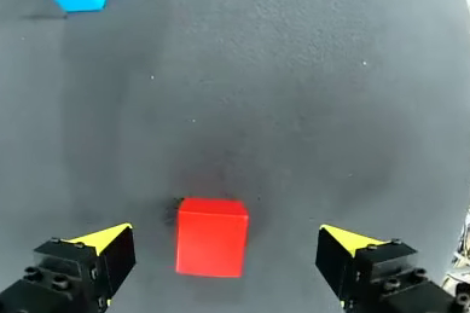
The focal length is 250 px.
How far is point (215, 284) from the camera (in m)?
0.130
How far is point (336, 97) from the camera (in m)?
0.137
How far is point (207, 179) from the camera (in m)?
0.133
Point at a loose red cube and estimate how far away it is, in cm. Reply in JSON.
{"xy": [213, 237], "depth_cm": 10.2}
